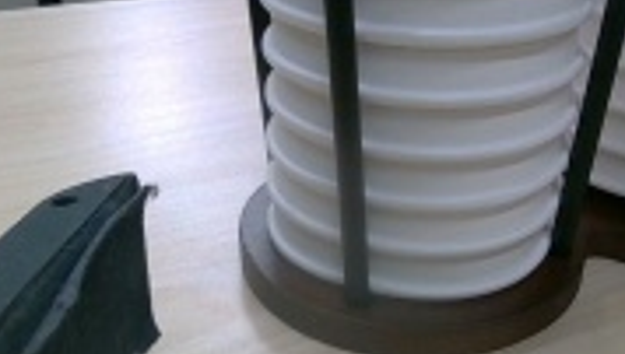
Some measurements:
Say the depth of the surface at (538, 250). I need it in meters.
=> 0.213 meters
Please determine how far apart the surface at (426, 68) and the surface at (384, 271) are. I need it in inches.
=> 2.3 inches
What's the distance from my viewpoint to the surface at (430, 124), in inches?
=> 7.0 inches
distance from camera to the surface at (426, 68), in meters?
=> 0.172 meters
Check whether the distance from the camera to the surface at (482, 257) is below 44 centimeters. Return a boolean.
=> True
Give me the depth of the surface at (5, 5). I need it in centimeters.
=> 151.5 centimeters
